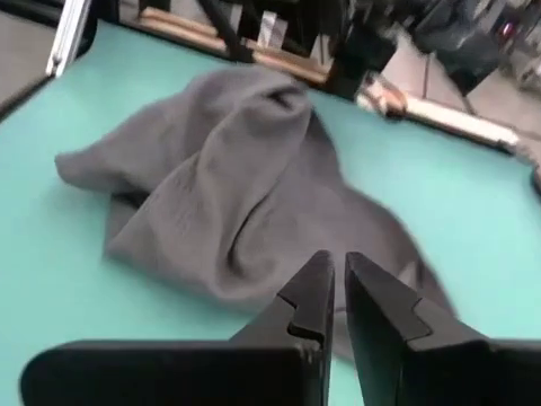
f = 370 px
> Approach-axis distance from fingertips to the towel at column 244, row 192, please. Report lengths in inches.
About 8.5 inches.
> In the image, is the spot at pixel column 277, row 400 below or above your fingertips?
Below.
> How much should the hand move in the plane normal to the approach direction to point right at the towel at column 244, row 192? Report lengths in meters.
Left 0.065 meters, then down 0.049 meters.
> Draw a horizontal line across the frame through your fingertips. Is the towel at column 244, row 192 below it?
No.
